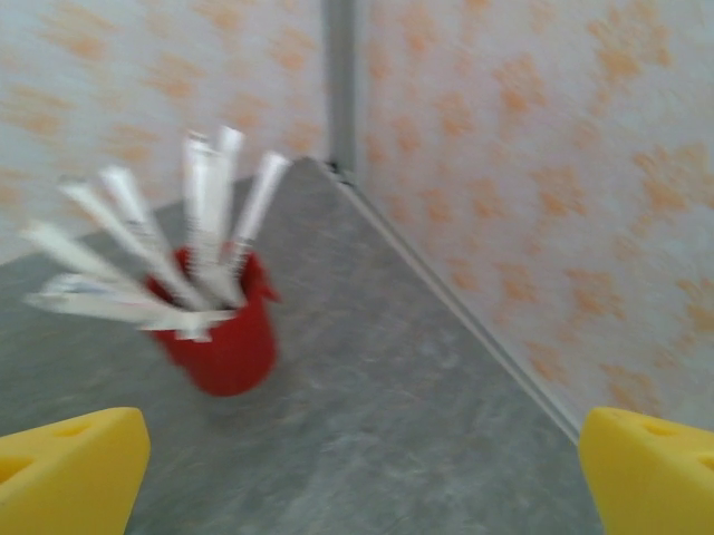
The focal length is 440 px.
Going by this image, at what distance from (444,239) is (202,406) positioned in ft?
1.09

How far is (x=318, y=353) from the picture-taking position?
0.44 m

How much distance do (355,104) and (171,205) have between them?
0.931 feet

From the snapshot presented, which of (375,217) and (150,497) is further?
(375,217)

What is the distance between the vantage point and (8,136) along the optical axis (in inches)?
17.36

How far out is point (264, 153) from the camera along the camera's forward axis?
2.022 ft

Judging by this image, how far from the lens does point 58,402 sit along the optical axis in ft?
1.31

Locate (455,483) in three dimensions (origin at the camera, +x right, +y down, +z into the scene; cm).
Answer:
(7.9, 18.4, 36.3)

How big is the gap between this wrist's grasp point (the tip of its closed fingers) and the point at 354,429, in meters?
0.32

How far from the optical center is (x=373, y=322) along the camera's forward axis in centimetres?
46.4

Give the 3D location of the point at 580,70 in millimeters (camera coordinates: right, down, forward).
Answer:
(155, -137, 306)

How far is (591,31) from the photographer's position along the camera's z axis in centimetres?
28.8

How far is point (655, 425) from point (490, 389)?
0.36 m

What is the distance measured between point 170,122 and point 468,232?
37.6 cm

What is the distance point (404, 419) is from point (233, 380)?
15.9 cm

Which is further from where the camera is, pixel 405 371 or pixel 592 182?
pixel 405 371

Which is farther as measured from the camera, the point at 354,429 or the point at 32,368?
the point at 32,368

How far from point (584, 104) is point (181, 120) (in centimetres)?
43.7

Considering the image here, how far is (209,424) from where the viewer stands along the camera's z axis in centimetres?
39.2

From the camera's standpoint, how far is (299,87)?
577 mm

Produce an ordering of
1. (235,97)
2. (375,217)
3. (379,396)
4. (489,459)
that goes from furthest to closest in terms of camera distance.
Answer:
1. (375,217)
2. (235,97)
3. (379,396)
4. (489,459)

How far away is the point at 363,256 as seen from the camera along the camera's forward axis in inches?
20.67

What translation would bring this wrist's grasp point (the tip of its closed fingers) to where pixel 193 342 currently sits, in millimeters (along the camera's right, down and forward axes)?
(-128, 25, 237)

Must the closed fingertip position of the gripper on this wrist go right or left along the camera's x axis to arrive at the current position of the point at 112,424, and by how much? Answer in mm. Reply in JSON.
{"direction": "left", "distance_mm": 47}

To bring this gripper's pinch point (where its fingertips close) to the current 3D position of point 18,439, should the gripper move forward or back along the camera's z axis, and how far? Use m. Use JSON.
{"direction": "back", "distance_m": 0.018}

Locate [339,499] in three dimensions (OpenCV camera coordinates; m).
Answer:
(-0.018, 0.193, 0.353)

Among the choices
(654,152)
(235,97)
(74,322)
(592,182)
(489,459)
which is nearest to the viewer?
(654,152)
